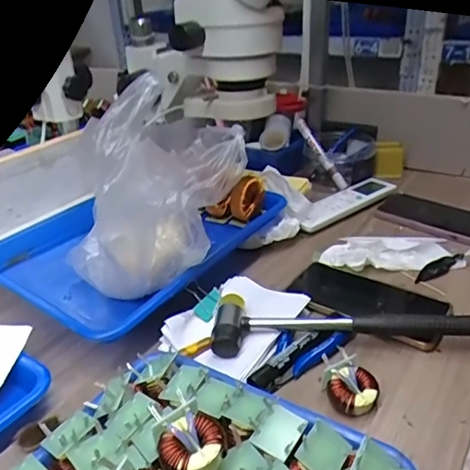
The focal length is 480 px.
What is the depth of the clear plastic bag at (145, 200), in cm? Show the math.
Opposite edges: (160, 83), (76, 273)
True span ≈ 21.5 cm
Span in pixels = sqrt((160 - 76)^2 + (273 - 83)^2) = 208 px
Depth = focal length * true span / span in pixels = 480 * 21.5 / 208 = 49.6 cm
